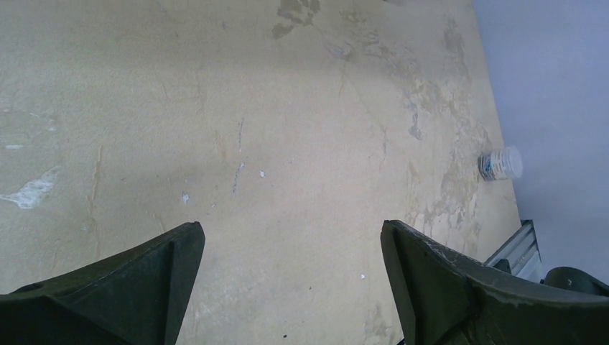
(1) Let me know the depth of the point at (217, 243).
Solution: It's about 24.4cm away.
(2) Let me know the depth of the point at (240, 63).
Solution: It's about 27.9cm away.
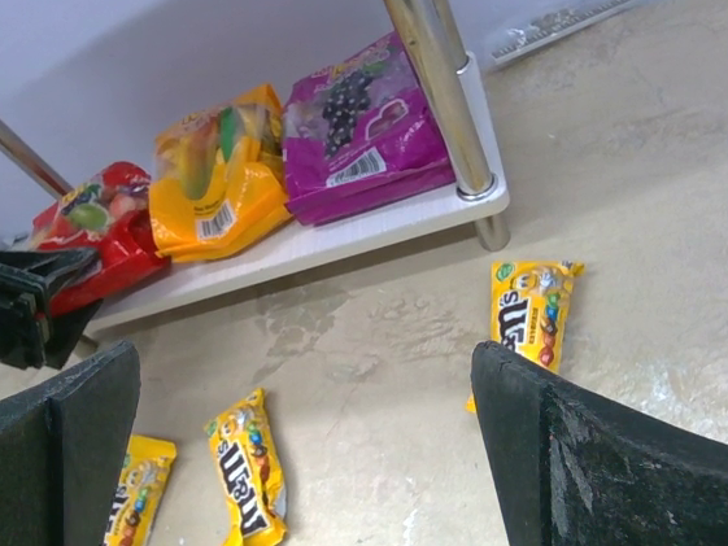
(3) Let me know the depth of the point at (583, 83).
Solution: It's about 54.7cm away.
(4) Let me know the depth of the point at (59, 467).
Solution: It's about 9.5cm away.
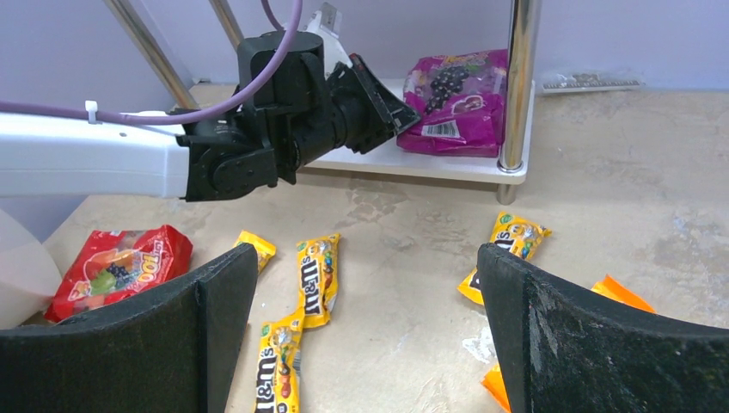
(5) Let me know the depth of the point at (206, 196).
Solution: It's about 31.5cm away.
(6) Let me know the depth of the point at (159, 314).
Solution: It's about 8.1cm away.
